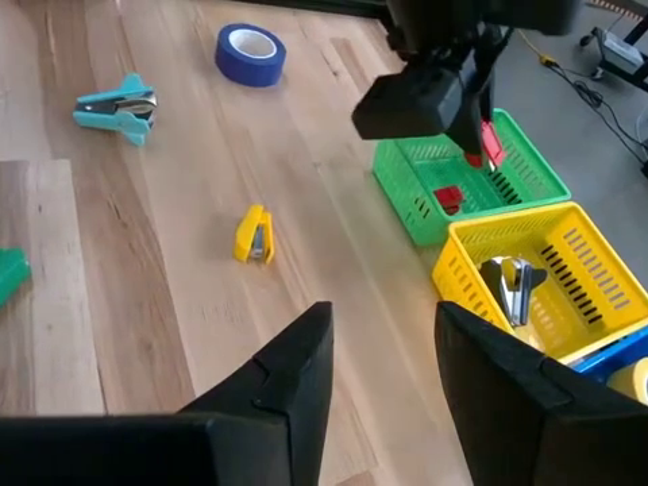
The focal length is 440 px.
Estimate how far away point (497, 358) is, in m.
0.074
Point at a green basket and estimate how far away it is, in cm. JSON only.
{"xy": [438, 168], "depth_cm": 42.8}
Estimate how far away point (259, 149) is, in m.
0.361
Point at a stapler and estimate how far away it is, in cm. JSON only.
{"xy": [116, 110], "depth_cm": 31.1}
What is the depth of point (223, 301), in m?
0.275
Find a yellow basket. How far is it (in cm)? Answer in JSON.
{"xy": [593, 305], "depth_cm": 36.6}
